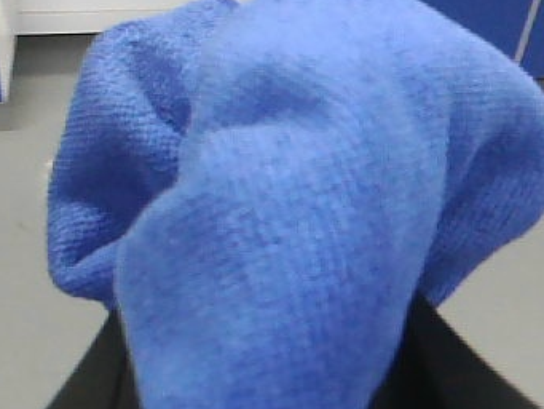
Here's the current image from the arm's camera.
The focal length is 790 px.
depth at the bunched cloth @ (297, 240) = 3.2 inches
depth at the point at (362, 122) = 3.4 inches
depth at the point at (527, 106) = 4.4 inches
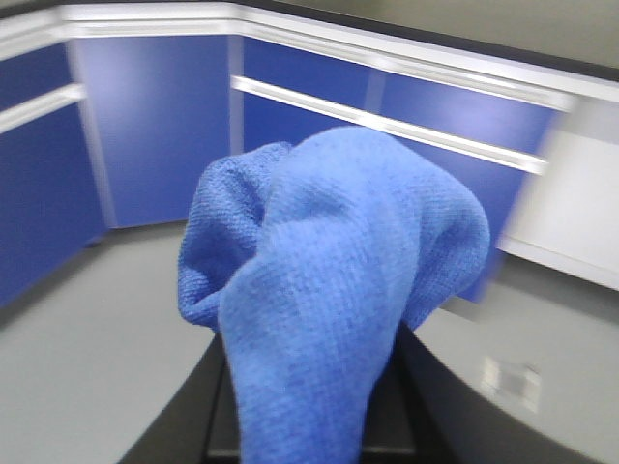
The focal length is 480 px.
depth at the blue cloth @ (329, 280) = 3.1 inches
depth at the point at (76, 148) = 46.0 inches
depth at the point at (414, 356) = 3.5 inches
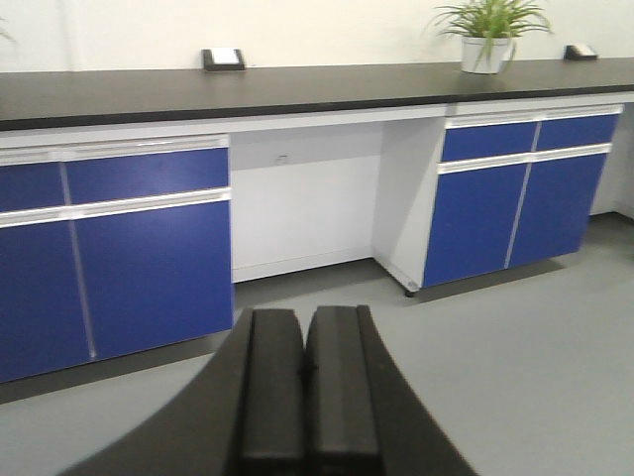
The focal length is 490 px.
depth at the point at (192, 37) = 71.1 inches
depth at the point at (143, 458) = 2.6 inches
depth at the point at (130, 446) = 2.7 inches
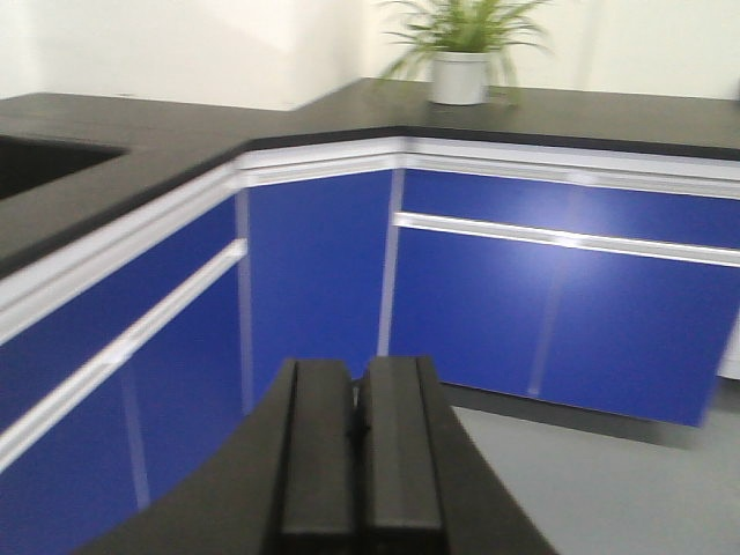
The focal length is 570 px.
depth at the potted plant @ (463, 52) = 58.4 inches
depth at the point at (175, 209) = 31.1 inches
depth at the point at (495, 227) = 52.7 inches
